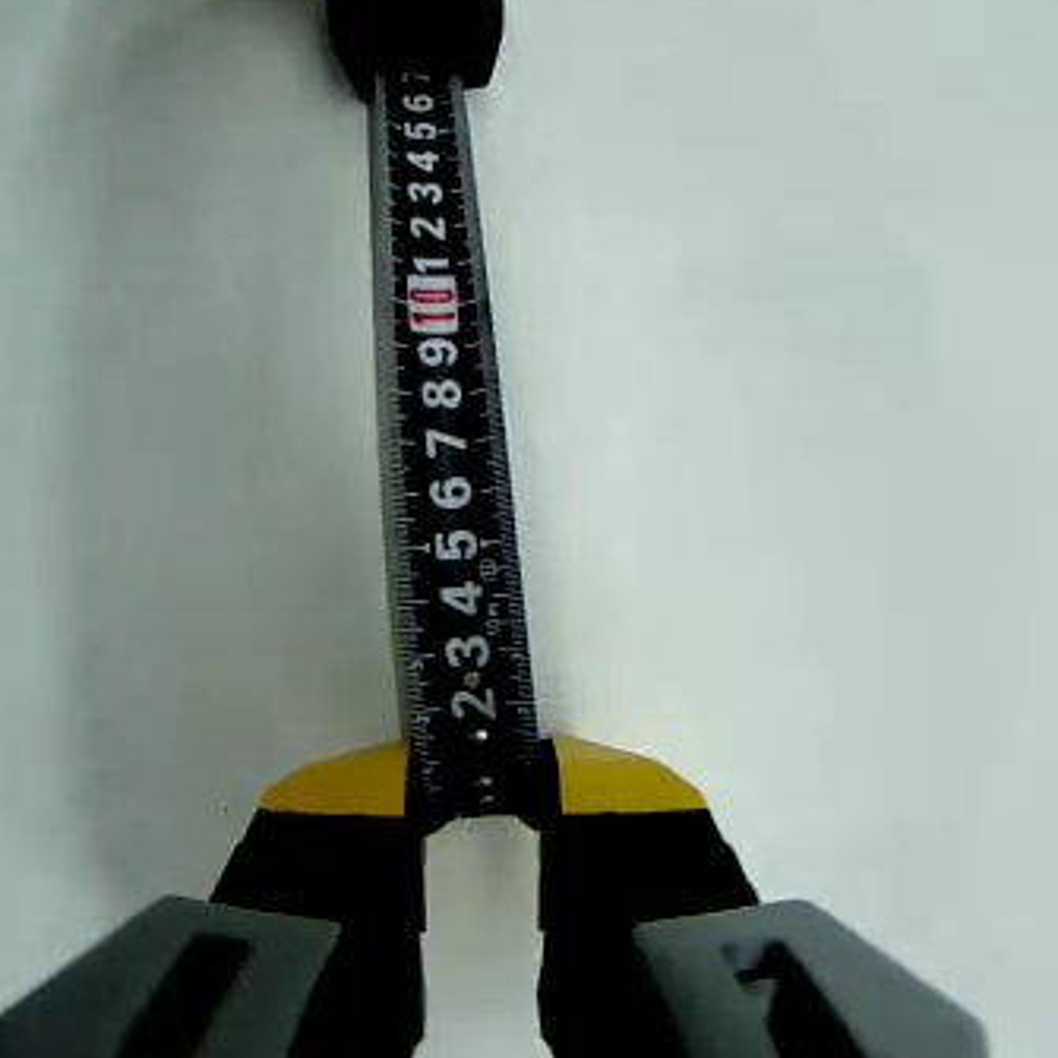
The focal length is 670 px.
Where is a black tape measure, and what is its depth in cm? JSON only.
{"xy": [456, 570], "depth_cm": 12.1}
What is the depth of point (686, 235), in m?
0.149
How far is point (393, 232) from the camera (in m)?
0.140
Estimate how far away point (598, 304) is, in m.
0.145
